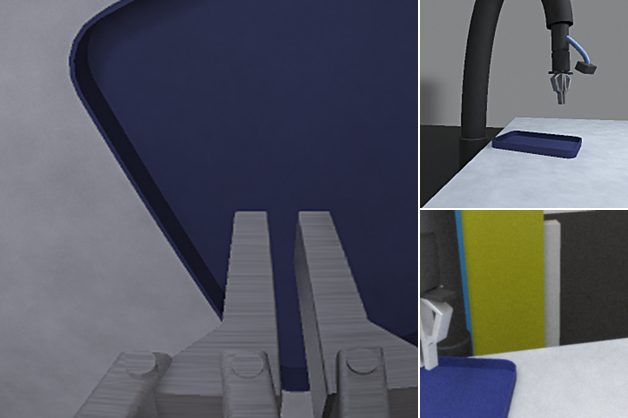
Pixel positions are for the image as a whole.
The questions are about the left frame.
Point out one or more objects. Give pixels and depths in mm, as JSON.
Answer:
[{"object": "tray", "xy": [327, 115], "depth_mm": 226}]

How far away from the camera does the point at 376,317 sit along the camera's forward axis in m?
0.290

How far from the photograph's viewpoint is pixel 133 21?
0.210 metres

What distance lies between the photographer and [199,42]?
0.698ft

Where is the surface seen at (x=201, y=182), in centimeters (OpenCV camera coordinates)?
(-0.4, -1.3, 25.0)

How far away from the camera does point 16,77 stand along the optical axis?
0.758 feet

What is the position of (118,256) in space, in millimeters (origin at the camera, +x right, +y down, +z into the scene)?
(-51, 27, 283)

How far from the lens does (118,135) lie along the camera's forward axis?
23.1 centimetres

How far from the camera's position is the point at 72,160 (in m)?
0.253

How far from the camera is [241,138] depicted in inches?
9.27

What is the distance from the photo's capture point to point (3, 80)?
23.2 centimetres
